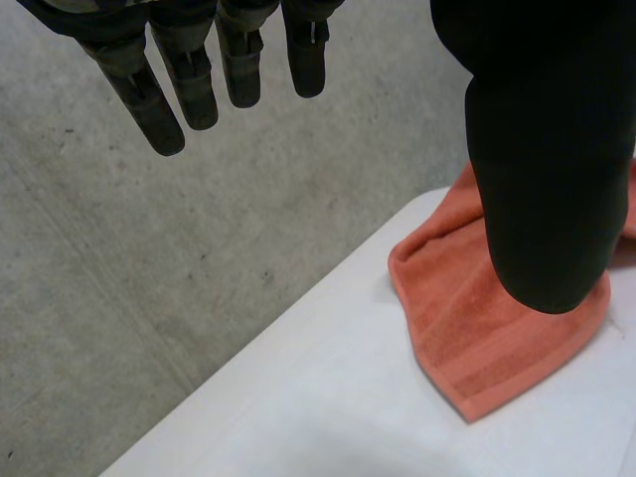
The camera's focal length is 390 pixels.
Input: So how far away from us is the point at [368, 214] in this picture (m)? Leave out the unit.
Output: 0.853
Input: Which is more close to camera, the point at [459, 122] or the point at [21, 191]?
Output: point at [21, 191]
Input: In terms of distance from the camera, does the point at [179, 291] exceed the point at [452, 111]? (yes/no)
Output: no
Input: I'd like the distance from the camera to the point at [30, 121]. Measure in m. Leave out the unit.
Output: 0.526
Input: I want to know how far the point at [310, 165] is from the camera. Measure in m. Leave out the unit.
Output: 0.779
